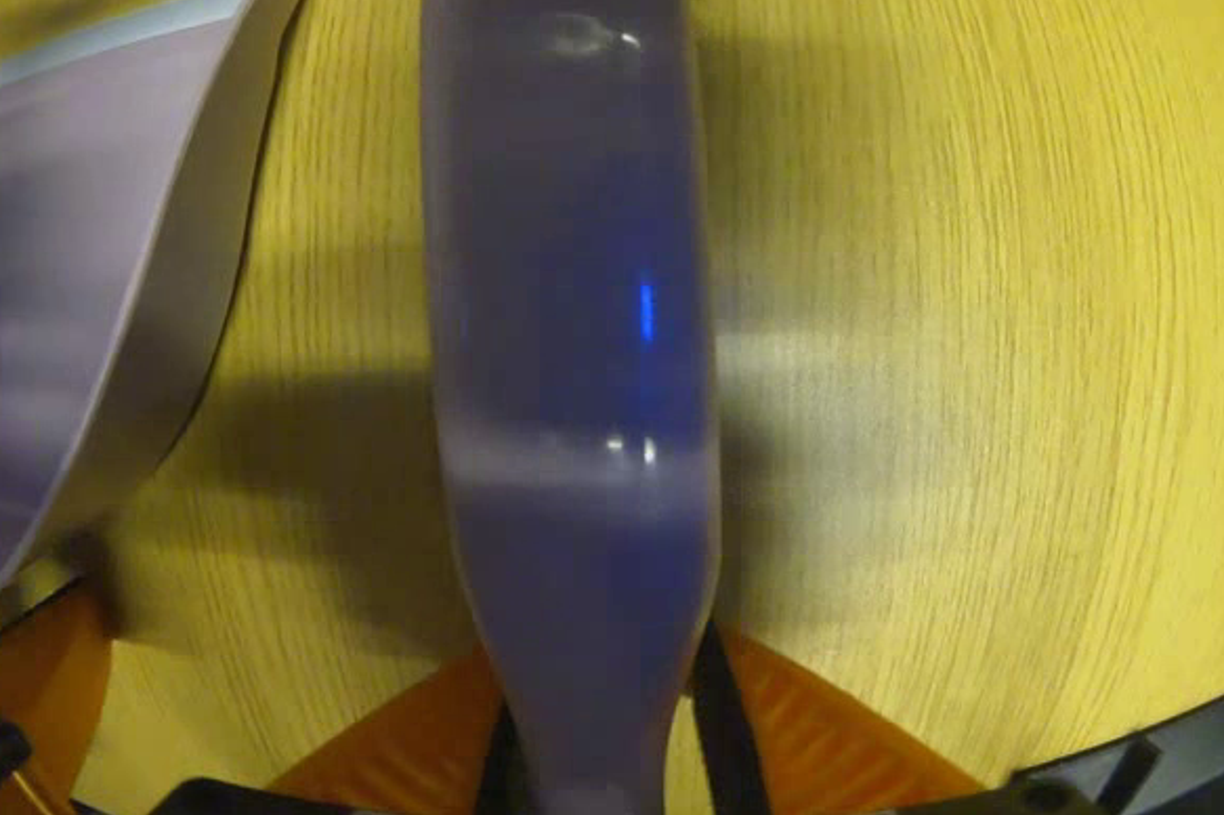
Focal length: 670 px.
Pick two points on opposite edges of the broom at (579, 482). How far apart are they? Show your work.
True size ≈ 3.8 cm
Edges: (445, 492), (719, 473)
Apparent size = √((719 − 445)² + (492 − 473)²) = 275 px
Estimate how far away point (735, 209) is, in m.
0.127
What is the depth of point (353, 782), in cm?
8.2
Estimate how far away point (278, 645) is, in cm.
14.9
